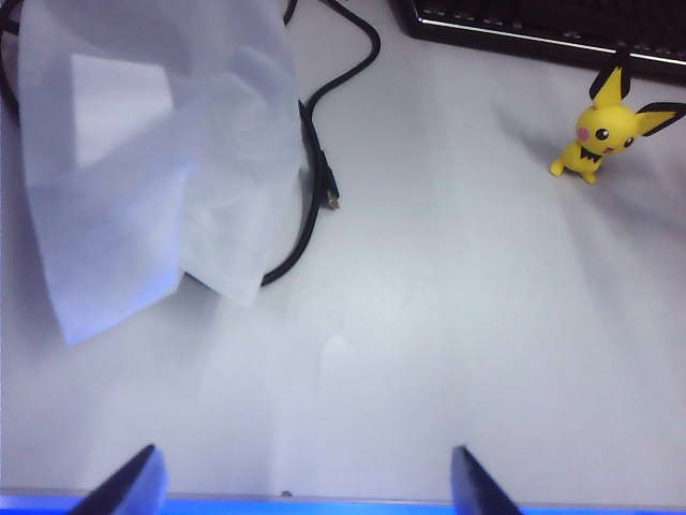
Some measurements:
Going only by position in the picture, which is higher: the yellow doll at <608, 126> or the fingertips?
The yellow doll at <608, 126>.
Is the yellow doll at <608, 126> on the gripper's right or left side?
right
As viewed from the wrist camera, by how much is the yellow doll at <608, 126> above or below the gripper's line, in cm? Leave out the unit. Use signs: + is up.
1.2
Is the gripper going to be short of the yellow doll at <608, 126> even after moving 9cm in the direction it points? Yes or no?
Yes.
